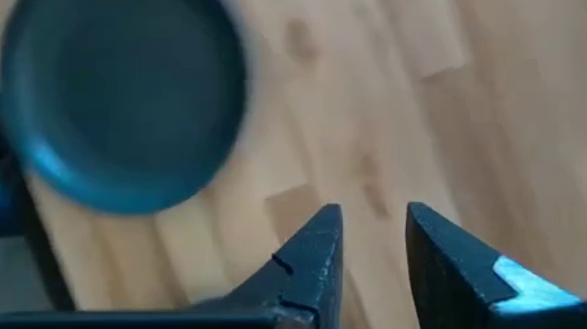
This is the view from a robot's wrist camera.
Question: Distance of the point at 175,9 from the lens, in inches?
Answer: 12.6 in

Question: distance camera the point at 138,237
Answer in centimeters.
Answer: 35.5 cm

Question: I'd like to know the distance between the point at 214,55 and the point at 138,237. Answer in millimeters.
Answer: 157 mm

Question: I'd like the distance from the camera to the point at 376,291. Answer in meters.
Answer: 0.317 m

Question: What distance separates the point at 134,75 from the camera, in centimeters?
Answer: 33.5 cm

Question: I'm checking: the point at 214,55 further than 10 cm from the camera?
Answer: yes

